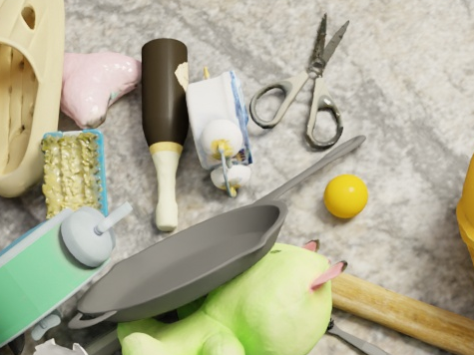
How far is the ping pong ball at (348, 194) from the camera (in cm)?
83.6
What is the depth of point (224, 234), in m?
0.783
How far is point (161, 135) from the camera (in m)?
0.853
